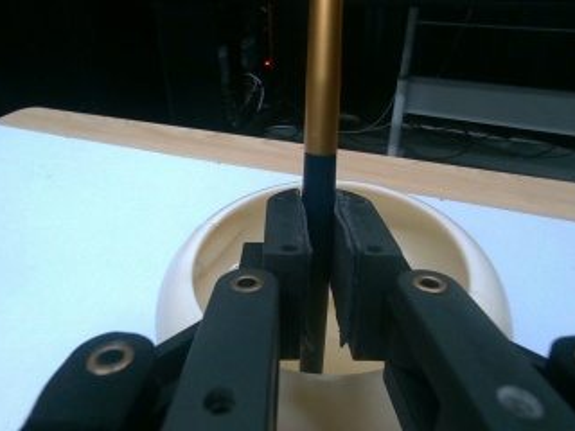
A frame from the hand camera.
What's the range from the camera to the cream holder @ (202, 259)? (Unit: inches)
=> 4.7 inches
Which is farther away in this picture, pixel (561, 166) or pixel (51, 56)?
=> Pixel (561, 166)
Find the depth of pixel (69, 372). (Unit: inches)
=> 2.1 inches
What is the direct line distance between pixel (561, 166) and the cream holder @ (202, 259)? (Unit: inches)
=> 75.2 inches
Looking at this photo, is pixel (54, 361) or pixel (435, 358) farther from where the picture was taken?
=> Pixel (54, 361)
